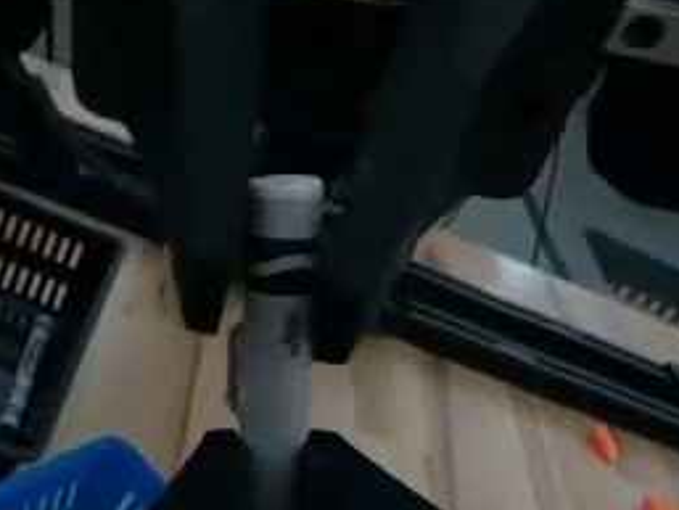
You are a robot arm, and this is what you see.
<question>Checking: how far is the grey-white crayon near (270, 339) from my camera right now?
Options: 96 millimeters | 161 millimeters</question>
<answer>96 millimeters</answer>
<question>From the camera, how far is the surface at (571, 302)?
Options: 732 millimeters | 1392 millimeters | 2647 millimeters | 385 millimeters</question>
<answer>732 millimeters</answer>
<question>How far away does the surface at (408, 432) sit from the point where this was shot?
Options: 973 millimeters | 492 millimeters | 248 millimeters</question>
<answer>492 millimeters</answer>
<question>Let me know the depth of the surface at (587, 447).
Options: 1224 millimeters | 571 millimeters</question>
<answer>571 millimeters</answer>
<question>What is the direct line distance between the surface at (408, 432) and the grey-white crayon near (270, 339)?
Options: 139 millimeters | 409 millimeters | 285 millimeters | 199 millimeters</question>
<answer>409 millimeters</answer>
